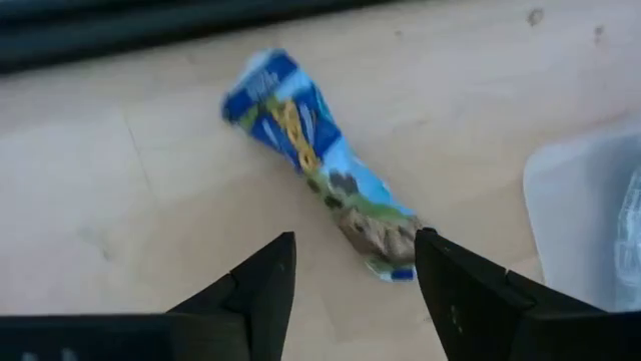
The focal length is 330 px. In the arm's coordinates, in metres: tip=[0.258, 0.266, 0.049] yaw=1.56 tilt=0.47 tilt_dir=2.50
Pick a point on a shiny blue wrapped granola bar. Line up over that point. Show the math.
Shiny blue wrapped granola bar: at (318, 162)
Going straight down, the gripper lands at: (312, 224)
Offset right in the picture ≈ -0.005 m
Offset up in the picture ≈ 0.028 m
Picture right, in the arm's axes = (cos(yaw), sin(yaw)) = (cos(1.56), sin(1.56)) = (0.011, 1.000)
Picture up, in the arm's axes = (-sin(yaw), cos(yaw)) = (-1.000, 0.011)
Move = offset right × picture right + offset up × picture up = -0.005 × (0.011, 1.000) + 0.028 × (-1.000, 0.011) = (-0.028, -0.005) m
New position = tip + move = (0.258, 0.266) + (-0.028, -0.005) = (0.230, 0.261) m
Distance to move = √((-0.028)² + (-0.005)²) = 0.028 m
Lined up to begin with (within 0.02 m)? 0.028 ≥ 0.02, so no
